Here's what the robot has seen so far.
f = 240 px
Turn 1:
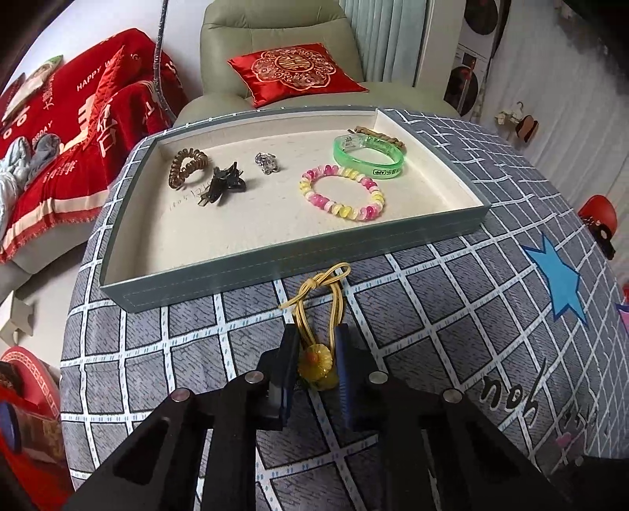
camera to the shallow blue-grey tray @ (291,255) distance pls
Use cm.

13.3 centimetres.

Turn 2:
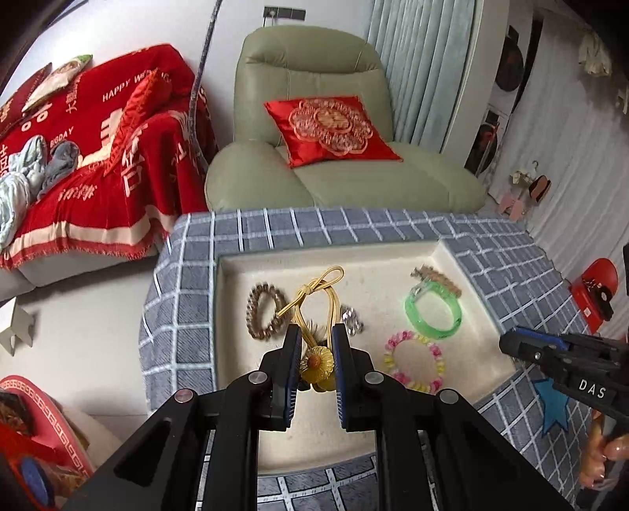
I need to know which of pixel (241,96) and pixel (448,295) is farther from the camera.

Pixel (241,96).

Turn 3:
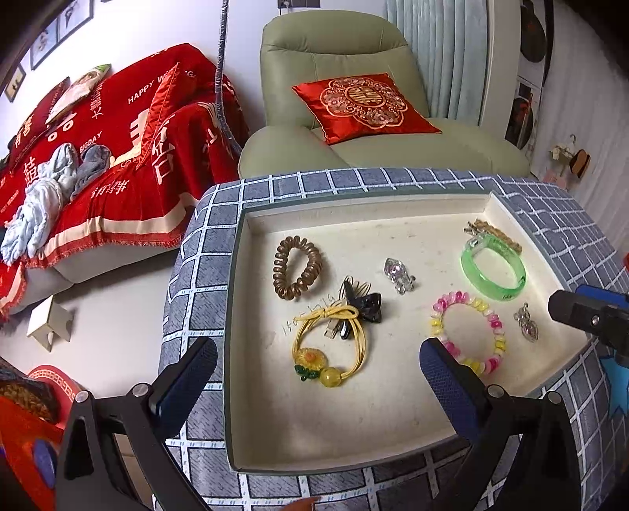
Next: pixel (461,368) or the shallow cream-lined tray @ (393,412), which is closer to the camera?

Pixel (461,368).

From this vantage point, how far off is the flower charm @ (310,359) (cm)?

14.7 centimetres.

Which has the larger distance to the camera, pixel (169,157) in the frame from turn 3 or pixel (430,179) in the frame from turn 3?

Pixel (169,157) in the frame from turn 3.

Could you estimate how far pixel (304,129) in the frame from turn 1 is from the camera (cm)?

26.9 centimetres.

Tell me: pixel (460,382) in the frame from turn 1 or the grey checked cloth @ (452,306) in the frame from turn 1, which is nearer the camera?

Pixel (460,382) in the frame from turn 1.

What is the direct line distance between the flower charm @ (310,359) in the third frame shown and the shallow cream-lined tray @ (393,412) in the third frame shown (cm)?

6.4 centimetres.

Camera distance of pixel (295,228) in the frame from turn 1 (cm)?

17.2 centimetres.

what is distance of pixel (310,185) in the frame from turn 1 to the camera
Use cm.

19.4 centimetres.

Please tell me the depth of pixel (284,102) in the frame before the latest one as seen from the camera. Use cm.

77.9 centimetres.

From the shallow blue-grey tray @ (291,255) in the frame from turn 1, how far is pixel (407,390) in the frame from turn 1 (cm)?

9.1 centimetres.

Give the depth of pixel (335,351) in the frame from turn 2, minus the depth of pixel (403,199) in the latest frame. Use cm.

-13.8 centimetres.

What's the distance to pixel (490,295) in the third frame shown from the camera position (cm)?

17.1 centimetres.

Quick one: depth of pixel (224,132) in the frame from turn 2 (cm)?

120.6 centimetres.

